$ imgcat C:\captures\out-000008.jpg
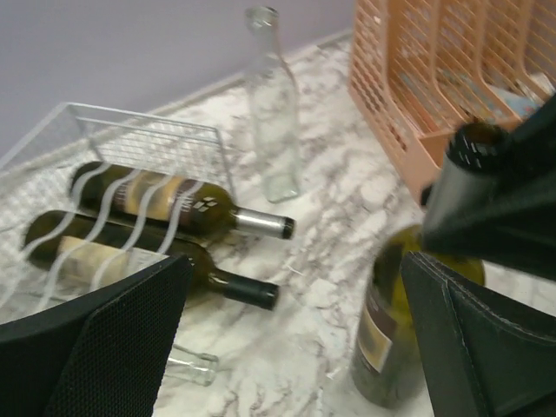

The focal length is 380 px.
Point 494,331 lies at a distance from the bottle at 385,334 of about 7 inches.
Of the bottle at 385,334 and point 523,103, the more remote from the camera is point 523,103.
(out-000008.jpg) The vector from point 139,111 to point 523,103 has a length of 26 inches.
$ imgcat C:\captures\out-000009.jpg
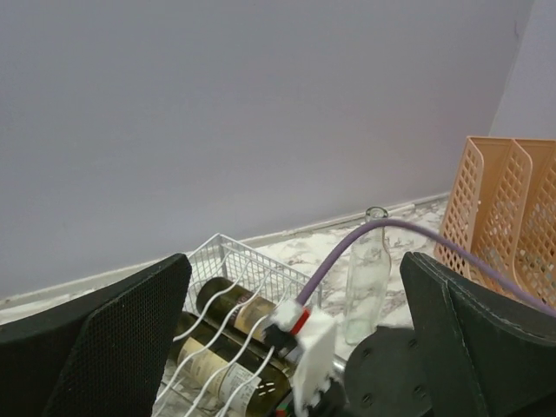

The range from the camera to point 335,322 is 11 inches.
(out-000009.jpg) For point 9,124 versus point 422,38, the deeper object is point 422,38.
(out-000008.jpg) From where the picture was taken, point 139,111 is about 28 inches away.
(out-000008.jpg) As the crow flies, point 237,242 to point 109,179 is 7 inches.
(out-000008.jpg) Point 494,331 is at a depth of 3 inches.
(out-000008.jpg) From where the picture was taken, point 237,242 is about 20 inches away.
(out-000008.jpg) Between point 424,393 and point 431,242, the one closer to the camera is point 431,242.
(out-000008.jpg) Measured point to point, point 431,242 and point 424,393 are 10 inches apart.
